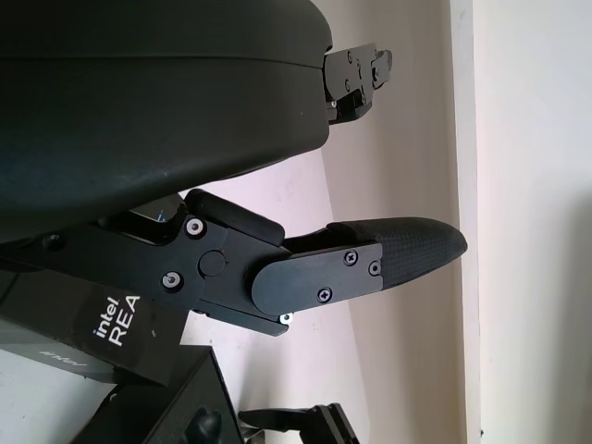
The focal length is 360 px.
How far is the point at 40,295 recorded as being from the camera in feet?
0.292

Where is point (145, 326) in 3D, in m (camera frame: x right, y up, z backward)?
(-0.050, -0.036, -0.120)

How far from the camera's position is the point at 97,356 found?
0.102m

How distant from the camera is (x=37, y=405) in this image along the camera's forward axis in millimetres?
112

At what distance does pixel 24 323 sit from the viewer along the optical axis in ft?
0.282

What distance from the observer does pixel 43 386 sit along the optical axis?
114mm

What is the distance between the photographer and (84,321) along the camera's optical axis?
99 mm

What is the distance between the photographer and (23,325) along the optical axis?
0.086 m

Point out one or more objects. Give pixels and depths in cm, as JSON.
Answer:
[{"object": "lid", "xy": [103, 338], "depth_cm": 10.4}]

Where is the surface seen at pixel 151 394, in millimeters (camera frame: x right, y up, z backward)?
(-50, -61, -125)

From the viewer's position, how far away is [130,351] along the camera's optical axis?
0.112 meters

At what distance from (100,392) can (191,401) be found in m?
0.033

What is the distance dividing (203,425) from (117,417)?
30mm
